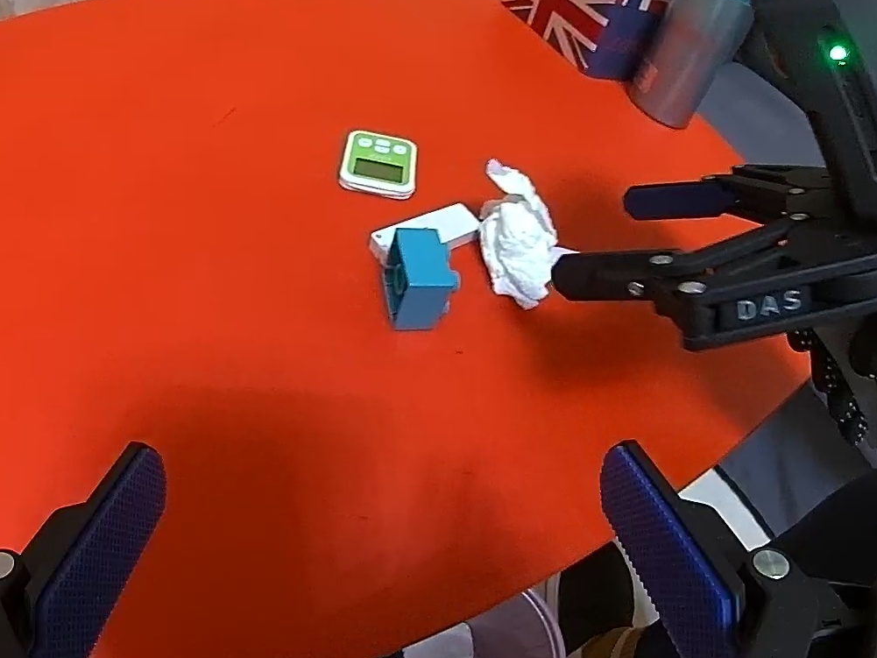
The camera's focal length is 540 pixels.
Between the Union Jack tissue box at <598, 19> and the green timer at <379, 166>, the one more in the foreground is the green timer.
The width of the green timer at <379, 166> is 0.040 metres.
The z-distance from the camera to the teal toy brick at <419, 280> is 0.210 metres.
